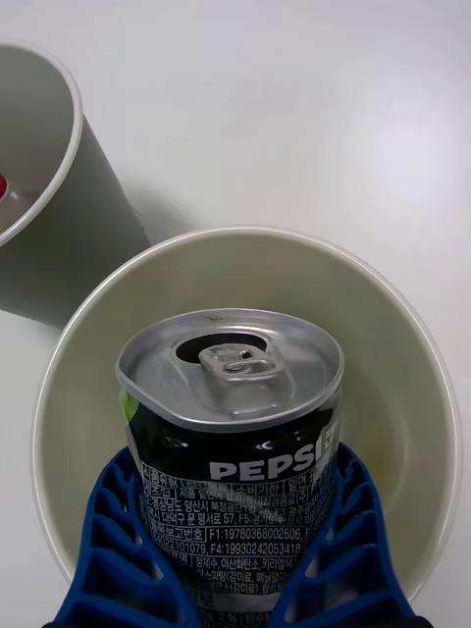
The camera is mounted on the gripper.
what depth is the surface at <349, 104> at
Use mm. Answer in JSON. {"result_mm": 506}
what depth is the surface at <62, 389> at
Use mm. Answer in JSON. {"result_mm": 214}
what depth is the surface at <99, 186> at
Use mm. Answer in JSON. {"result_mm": 302}
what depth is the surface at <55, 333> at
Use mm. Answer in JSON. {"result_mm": 470}
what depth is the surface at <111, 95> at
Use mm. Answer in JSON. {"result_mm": 578}
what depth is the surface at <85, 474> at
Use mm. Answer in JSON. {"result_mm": 218}
